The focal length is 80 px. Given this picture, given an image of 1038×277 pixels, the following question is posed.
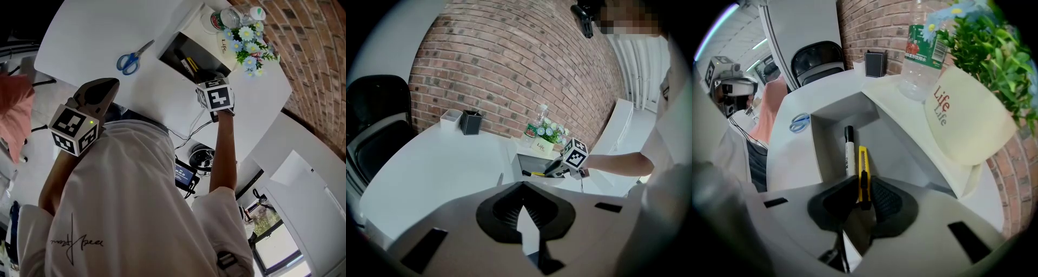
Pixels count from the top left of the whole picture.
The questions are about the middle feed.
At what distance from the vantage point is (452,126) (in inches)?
13.76

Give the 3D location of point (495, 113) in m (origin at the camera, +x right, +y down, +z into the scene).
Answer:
(-0.168, -0.172, 0.515)

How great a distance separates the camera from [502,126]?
570 mm

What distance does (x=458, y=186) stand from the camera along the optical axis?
6.97 inches

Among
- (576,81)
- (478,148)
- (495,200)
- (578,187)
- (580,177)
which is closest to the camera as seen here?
(495,200)

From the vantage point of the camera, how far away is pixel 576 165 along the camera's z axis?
0.233 metres

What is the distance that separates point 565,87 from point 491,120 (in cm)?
62.9

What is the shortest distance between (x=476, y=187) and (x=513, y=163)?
0.580 ft

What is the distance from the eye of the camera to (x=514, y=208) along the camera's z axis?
0.082 meters

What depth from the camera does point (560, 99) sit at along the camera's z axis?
0.586 meters

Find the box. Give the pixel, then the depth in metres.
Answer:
[524, 161], 0.404 metres

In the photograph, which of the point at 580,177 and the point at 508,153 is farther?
the point at 508,153

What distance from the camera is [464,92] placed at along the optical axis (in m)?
0.393

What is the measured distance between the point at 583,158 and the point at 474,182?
35.0 centimetres

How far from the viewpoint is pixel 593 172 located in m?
0.916

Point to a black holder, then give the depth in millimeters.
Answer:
(472, 122), 388 millimeters

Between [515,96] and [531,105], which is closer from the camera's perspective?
[515,96]

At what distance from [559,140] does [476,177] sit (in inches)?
15.55

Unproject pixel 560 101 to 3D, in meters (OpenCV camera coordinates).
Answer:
(0.330, -0.320, 0.592)
